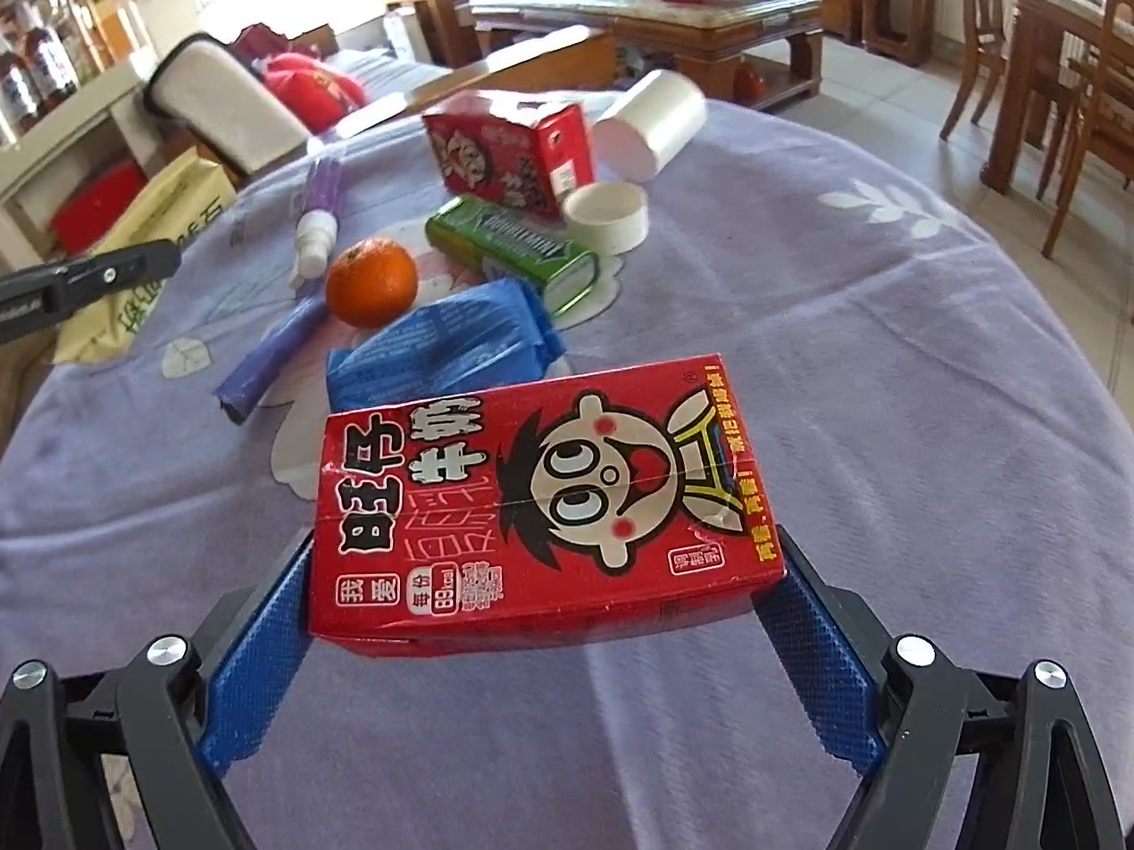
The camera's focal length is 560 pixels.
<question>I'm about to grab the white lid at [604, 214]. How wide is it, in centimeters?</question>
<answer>roughly 3.4 cm</answer>
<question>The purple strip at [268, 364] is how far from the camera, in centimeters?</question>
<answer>Roughly 21.0 cm from the viewpoint.</answer>
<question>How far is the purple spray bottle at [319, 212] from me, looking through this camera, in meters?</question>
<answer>Roughly 0.276 m.</answer>
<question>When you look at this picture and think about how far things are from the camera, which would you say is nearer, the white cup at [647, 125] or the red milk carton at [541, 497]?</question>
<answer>Should be the red milk carton.</answer>
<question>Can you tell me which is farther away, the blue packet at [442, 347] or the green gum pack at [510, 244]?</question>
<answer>Probably the green gum pack.</answer>
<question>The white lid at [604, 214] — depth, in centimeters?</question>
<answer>22.1 cm, roughly.</answer>
